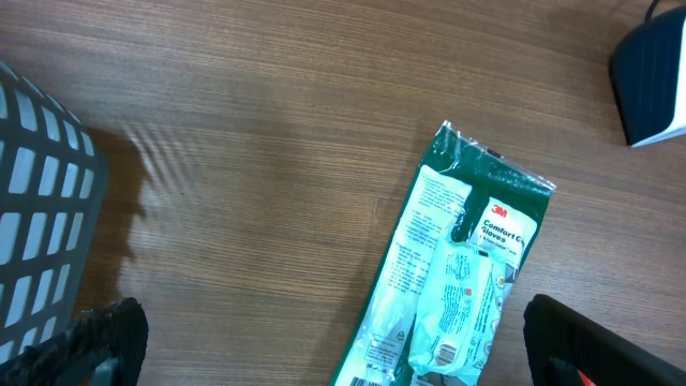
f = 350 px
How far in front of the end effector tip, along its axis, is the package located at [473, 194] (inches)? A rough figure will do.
9 in

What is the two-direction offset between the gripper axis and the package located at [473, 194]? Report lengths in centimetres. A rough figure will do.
12 cm to the right; 7 cm down

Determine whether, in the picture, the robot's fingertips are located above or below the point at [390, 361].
above

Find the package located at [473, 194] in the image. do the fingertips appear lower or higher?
lower

